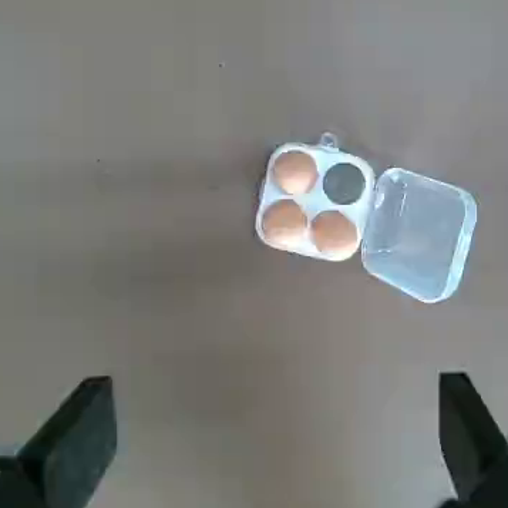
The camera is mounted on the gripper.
(1) how wide the brown egg at (296,174) is? In millimetres, please. Leave out the unit.
Solution: 40
